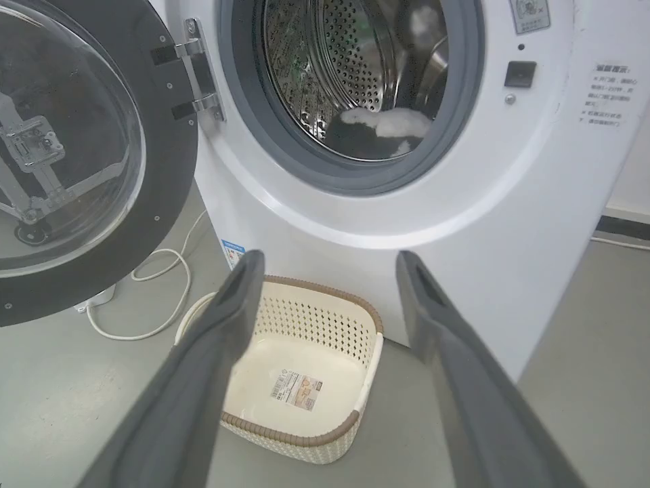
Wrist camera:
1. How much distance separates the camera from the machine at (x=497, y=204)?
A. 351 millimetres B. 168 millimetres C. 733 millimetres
A. 351 millimetres
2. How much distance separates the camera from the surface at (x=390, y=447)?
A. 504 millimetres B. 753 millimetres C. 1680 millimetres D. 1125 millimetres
A. 504 millimetres
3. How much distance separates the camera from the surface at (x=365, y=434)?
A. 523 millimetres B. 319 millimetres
A. 523 millimetres
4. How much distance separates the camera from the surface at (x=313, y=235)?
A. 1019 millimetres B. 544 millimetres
B. 544 millimetres
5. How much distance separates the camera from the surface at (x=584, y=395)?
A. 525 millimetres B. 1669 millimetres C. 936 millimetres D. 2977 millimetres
A. 525 millimetres
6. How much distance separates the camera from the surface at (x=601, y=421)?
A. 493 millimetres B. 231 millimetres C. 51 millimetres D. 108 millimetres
A. 493 millimetres
